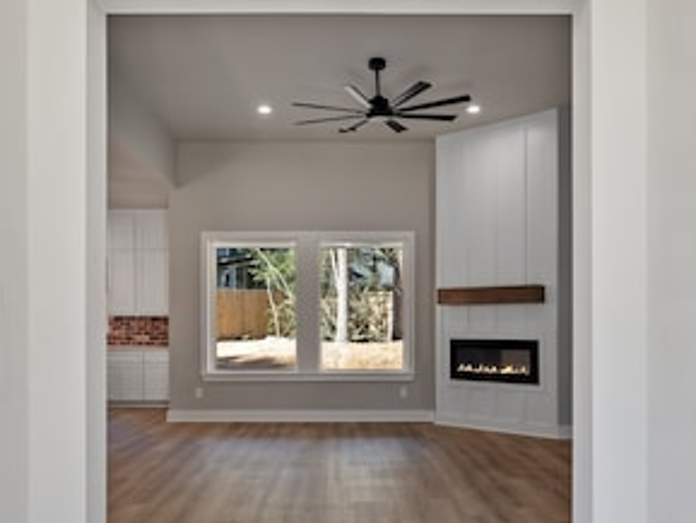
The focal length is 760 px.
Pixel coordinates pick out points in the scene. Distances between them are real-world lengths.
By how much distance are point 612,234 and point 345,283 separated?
6.31 m

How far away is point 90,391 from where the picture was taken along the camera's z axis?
262 centimetres

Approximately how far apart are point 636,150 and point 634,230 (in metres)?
0.27

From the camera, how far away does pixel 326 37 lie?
18.0 feet

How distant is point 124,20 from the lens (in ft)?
17.4

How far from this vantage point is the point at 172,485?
5399 millimetres

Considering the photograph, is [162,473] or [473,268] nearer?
[162,473]

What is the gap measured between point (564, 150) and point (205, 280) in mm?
4163

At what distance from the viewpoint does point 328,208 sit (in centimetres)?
882

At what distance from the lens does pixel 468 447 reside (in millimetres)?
7018

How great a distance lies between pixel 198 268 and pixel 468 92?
3.72 metres

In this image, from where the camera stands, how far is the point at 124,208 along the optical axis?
10464 mm

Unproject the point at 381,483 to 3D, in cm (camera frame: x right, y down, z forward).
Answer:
(25, 164, 548)

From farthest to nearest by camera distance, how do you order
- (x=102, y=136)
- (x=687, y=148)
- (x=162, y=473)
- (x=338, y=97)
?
(x=338, y=97) > (x=162, y=473) > (x=102, y=136) > (x=687, y=148)

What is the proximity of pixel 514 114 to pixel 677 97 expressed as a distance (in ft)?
18.0

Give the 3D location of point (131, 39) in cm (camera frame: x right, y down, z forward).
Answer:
(-153, -154, 555)

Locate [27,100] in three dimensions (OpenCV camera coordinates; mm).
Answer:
(-1083, -535, 2632)

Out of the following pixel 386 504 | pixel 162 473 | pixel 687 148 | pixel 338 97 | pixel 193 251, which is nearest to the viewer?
pixel 687 148

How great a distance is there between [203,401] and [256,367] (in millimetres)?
732

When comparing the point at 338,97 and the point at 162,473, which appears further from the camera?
the point at 338,97

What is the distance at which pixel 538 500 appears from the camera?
16.2 ft

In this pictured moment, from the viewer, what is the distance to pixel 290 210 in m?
8.83

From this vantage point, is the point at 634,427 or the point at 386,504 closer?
the point at 634,427
